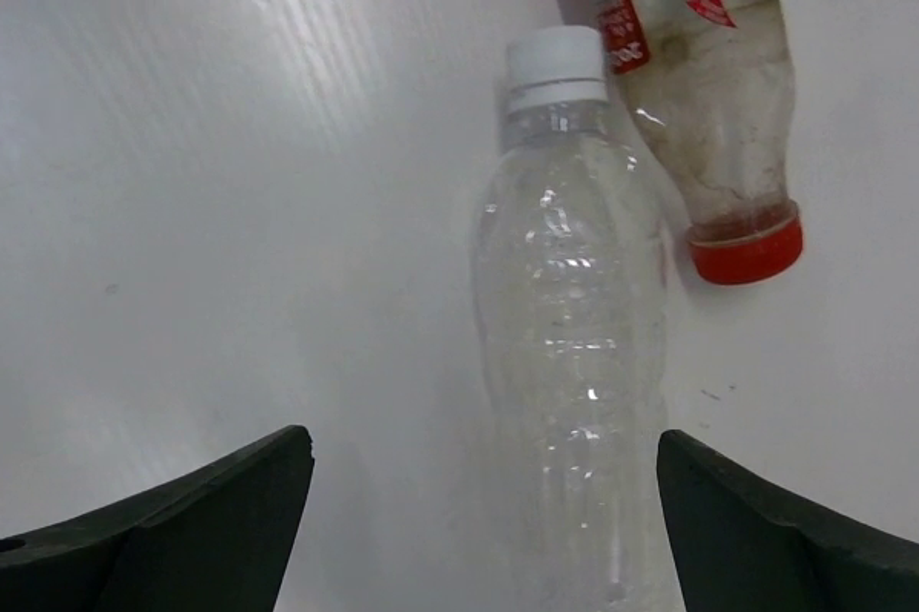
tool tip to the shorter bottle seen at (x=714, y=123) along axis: 10.6 centimetres.
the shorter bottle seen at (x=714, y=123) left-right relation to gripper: Right.
